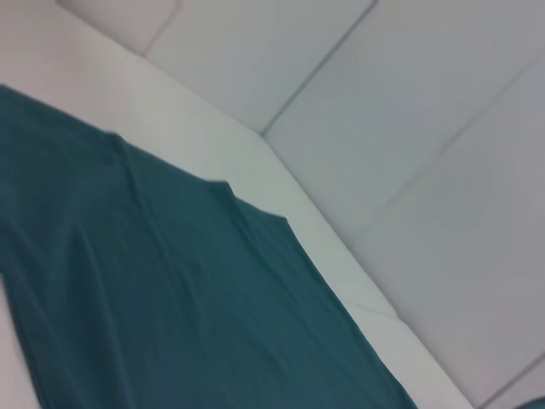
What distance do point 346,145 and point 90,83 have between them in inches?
23.58

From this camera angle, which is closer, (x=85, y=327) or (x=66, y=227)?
(x=85, y=327)

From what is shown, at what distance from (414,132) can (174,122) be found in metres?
0.49

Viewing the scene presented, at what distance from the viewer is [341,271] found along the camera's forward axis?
2.901 feet

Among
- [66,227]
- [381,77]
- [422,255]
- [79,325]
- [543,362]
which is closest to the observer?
[79,325]

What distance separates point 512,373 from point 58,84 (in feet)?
2.58

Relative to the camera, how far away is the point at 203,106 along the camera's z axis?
107.7 centimetres

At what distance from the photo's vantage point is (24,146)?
45.4cm

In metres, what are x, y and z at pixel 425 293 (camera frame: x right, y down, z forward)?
(0.288, 0.156, 0.948)

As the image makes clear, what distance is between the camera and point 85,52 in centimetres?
77.9

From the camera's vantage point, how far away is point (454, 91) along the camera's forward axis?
1.02m

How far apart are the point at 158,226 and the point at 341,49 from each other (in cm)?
83.0

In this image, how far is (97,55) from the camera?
811 millimetres

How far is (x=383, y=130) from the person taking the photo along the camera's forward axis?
108.9cm

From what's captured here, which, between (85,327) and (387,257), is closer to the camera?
(85,327)

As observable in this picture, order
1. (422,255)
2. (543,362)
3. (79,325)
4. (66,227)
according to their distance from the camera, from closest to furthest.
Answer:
1. (79,325)
2. (66,227)
3. (543,362)
4. (422,255)

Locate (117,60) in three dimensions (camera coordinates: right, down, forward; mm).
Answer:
(-249, -246, 875)

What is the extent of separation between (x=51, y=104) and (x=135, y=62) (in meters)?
0.42

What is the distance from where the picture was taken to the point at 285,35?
3.675ft

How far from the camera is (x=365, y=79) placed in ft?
3.75

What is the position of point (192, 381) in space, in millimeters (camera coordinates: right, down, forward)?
(-54, 125, 374)

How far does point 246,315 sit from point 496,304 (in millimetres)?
546

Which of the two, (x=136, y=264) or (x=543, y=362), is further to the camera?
(x=543, y=362)
